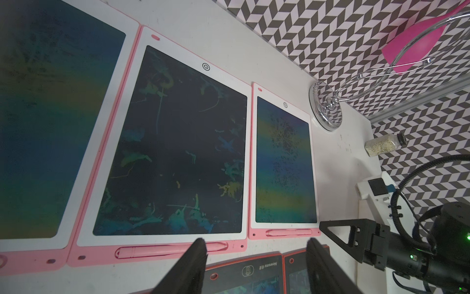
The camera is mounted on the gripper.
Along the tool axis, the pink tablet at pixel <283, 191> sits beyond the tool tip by 0.199 metres.
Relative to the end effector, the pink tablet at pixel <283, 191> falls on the right.
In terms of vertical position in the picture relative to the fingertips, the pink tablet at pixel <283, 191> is further up.
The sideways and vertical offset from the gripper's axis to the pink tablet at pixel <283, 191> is 0.073 metres to the right and 0.119 metres down.
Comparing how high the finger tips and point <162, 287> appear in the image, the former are higher.
